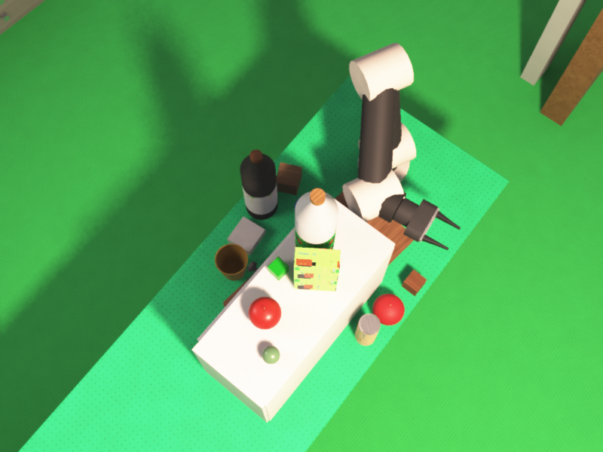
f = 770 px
Give the 3D distance separating the box at x=246, y=235 and the bottle at x=259, y=185.
(1) 0.21 m (2) 0.37 m
1

What distance separates the cup at x=231, y=261 from the camera?
(1) 3.66 m (2) 2.04 m
2

I want to know how far the box at x=246, y=235 is from the camera.
(1) 2.03 m (2) 1.20 m
1

does the bottle at x=259, y=185 sit further than 4 m away from the lens
(1) No (2) Yes
1

